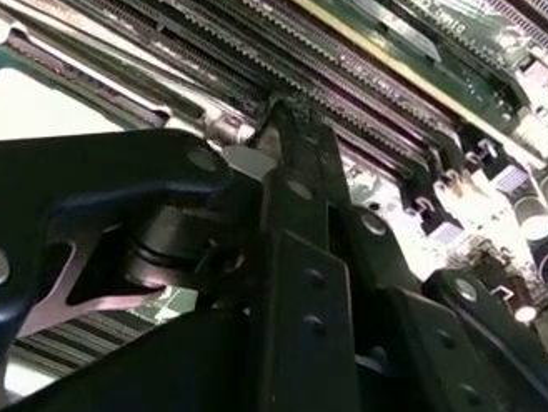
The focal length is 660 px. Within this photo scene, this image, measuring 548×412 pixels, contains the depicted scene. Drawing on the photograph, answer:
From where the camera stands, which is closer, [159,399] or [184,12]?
[159,399]

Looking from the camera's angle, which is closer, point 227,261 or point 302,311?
point 302,311

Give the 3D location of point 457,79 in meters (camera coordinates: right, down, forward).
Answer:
(0.036, -0.025, 0.130)

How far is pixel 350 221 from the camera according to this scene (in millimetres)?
125

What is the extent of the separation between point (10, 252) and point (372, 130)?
0.347 ft

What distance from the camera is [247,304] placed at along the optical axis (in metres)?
0.092

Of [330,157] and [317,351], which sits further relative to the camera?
[330,157]

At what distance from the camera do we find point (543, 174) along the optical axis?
6.74 inches

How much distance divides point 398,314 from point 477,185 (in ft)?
0.221

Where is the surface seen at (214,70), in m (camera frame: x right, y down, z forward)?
(-0.014, -0.031, 0.150)

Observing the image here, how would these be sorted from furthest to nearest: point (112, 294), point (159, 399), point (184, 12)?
point (184, 12)
point (112, 294)
point (159, 399)

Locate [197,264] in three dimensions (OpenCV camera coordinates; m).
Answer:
(-0.013, 0.010, 0.114)

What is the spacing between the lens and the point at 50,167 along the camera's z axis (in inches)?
3.69

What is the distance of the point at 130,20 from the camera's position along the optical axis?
0.466 feet

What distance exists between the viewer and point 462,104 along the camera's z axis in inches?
4.79

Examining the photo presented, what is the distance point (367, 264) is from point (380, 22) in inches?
1.78

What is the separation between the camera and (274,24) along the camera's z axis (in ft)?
0.468

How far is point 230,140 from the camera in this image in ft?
0.532

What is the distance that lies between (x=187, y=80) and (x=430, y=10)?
0.185ft

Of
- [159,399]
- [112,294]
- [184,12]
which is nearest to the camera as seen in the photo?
[159,399]

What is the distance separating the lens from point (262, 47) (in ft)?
0.475

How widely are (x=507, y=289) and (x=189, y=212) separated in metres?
0.109

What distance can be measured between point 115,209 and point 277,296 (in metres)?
0.029
